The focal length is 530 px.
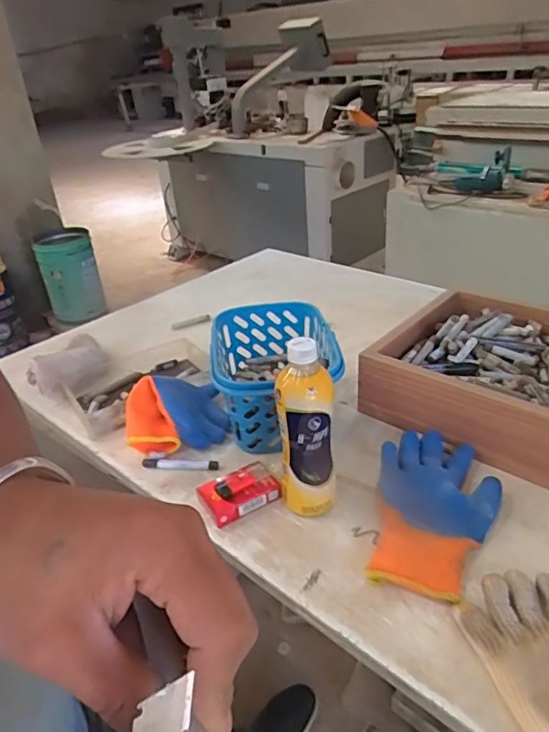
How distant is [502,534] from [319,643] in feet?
2.740

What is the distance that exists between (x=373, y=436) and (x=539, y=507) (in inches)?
8.79

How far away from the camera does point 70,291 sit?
241.2 cm

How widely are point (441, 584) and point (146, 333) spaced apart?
76.5 centimetres

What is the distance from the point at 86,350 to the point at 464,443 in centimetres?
62.1

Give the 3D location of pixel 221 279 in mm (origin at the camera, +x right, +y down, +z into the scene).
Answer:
(-127, -208, 1270)

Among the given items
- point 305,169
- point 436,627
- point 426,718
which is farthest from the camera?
point 305,169

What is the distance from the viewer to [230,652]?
0.606 feet

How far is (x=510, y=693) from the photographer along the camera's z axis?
0.434 metres

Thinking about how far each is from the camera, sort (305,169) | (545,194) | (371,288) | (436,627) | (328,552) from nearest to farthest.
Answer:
(436,627), (328,552), (371,288), (545,194), (305,169)

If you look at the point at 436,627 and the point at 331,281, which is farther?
the point at 331,281

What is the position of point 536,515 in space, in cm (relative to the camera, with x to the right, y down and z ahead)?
(30.0, 17.1, 60.5)

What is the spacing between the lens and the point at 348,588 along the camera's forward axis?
542 millimetres

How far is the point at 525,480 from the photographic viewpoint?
2.143 ft

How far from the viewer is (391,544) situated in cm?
56.3

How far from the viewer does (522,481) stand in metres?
0.656

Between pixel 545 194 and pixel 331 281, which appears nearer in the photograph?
pixel 331 281

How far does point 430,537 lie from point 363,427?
231 millimetres

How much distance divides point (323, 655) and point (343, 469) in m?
0.767

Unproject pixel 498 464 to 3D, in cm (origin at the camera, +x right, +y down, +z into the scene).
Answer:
(28.2, 12.3, 66.5)

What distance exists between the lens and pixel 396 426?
2.467 feet

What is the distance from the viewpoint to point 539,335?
816 millimetres

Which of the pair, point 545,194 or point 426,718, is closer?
point 426,718
